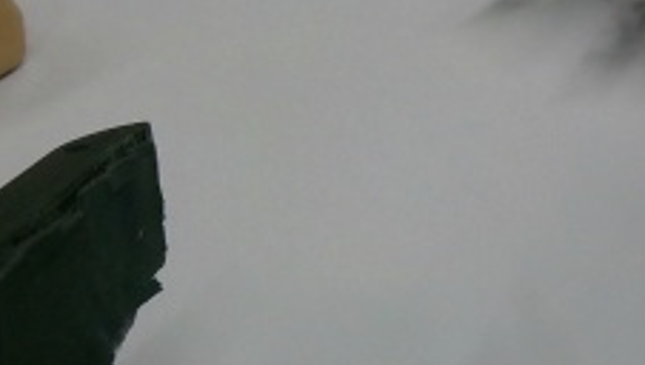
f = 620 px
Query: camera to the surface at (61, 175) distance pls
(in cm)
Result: 7.8 cm
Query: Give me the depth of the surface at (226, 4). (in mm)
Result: 368 mm
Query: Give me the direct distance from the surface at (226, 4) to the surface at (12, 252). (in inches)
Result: 12.8 in
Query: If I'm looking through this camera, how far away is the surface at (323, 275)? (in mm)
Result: 208 mm
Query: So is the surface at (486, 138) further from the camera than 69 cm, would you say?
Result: no
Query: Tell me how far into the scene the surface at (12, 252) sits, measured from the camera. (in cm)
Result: 6.5 cm
